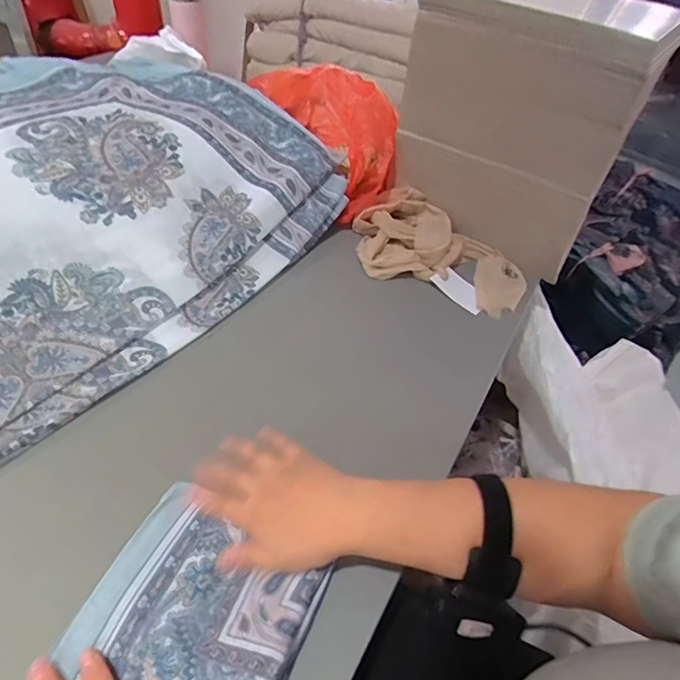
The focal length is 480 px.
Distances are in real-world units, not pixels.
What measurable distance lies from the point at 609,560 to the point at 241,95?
2.435ft

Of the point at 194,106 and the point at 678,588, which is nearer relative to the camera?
the point at 678,588

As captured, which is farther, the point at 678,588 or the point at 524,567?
the point at 524,567

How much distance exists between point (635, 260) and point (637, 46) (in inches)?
35.05

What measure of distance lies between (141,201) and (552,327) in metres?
0.621

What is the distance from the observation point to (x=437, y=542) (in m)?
0.344

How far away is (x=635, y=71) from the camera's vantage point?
0.511 m

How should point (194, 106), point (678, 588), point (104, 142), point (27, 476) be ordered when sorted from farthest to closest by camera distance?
1. point (194, 106)
2. point (104, 142)
3. point (27, 476)
4. point (678, 588)

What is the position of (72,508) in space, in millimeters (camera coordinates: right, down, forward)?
(-331, 208, 592)

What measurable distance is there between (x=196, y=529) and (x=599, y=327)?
1.100 metres

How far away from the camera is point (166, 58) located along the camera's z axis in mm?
910

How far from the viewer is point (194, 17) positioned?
0.885 meters

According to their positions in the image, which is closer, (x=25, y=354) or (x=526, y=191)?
(x=25, y=354)

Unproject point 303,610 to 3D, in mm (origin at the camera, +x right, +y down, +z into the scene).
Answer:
(-27, 200, 354)

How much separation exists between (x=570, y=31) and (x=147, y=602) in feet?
2.246

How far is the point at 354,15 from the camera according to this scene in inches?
48.58

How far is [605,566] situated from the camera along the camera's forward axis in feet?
1.060

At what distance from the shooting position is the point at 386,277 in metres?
0.659

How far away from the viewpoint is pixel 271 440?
0.438 m

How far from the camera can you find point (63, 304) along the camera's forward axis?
52.3 cm

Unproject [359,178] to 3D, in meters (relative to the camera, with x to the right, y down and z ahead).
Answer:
(0.030, -0.246, 0.728)

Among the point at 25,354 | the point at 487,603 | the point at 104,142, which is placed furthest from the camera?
the point at 104,142

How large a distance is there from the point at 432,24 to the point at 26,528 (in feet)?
2.605
